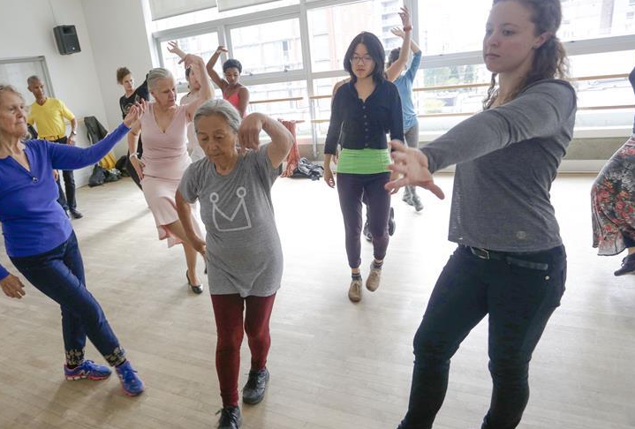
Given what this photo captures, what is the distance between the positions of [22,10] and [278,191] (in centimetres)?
496

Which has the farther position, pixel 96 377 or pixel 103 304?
pixel 103 304

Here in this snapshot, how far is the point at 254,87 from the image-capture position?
7150 mm

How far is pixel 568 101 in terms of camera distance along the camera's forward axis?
1.05 meters

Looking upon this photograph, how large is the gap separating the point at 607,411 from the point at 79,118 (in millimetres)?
8295

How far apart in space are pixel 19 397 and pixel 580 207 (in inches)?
176

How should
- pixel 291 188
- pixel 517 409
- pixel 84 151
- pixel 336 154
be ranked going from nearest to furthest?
pixel 517 409 → pixel 84 151 → pixel 336 154 → pixel 291 188

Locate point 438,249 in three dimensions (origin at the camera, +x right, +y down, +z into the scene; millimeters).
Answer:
(971, 280, 3475)

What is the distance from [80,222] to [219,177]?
14.4ft

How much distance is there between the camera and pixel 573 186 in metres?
4.66

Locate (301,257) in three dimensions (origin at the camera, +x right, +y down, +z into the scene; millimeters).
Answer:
(-132, 356, 3593)

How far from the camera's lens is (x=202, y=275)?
3416 millimetres

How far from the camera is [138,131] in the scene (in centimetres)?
239

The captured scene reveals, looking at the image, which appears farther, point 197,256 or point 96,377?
point 197,256

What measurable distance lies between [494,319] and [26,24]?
318 inches

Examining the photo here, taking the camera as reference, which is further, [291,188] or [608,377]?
[291,188]

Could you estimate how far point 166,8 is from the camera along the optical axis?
23.4ft

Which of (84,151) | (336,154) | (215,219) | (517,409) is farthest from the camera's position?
(336,154)

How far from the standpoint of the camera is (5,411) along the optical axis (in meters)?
2.14

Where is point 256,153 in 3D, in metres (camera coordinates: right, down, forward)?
(-0.24, -0.24, 1.69)

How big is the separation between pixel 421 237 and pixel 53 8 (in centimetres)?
718

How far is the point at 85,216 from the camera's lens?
5.48 meters

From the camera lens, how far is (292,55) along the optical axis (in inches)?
262
